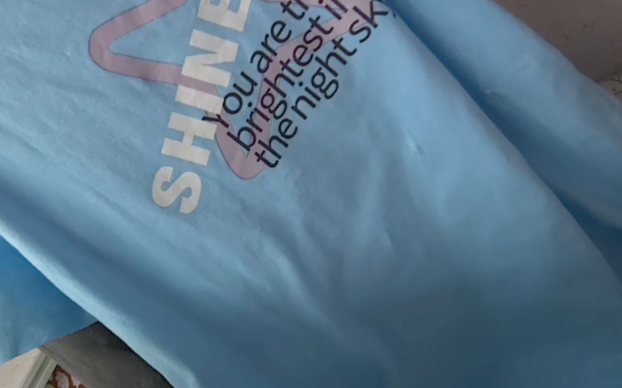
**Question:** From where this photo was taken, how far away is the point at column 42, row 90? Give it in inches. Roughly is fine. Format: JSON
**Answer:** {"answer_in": 10}

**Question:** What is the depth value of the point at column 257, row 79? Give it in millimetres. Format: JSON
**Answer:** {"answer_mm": 292}

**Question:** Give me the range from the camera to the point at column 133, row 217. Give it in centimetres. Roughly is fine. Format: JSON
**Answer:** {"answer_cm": 28}

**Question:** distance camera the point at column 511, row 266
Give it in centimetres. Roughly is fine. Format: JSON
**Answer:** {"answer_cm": 36}

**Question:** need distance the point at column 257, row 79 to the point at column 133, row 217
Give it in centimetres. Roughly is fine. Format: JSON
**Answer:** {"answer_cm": 12}

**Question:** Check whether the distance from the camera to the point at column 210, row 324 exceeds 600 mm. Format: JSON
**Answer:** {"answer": false}

